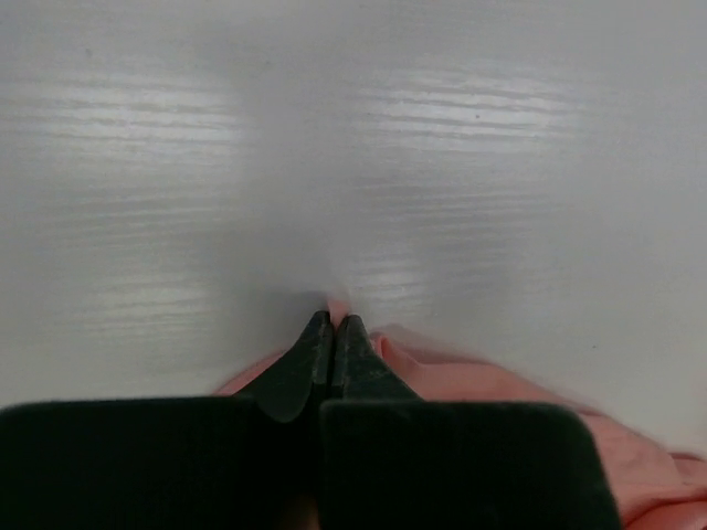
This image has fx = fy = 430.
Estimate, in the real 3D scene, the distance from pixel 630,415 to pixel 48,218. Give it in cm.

23.1 centimeters.

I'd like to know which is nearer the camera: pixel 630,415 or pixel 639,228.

Pixel 639,228.

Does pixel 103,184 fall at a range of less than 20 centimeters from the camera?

Yes.

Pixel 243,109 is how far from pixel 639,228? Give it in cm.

14.0 centimeters.

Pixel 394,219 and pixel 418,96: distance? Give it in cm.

3.7 centimeters.

